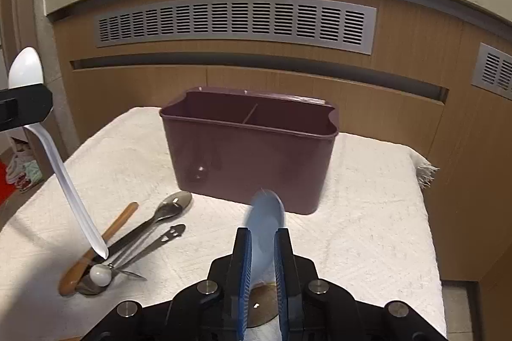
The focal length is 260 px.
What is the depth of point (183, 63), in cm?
47.9
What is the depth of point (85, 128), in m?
0.663
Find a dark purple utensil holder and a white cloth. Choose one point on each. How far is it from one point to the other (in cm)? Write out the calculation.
Dark purple utensil holder: pixel (234, 144), depth ≈ 25.9 cm
White cloth: pixel (367, 239), depth ≈ 26.3 cm
Difference in the image plane ≈ 17.4 cm
Depth difference = 26.3 − 25.9 = 0.4 cm
Straight-line distance = √(difference in the image plane² + depth difference²) = √(17.4² + 0.4²) = 17.4 cm
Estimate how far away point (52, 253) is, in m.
0.221
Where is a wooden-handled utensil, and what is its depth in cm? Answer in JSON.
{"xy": [68, 281], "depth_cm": 18.9}
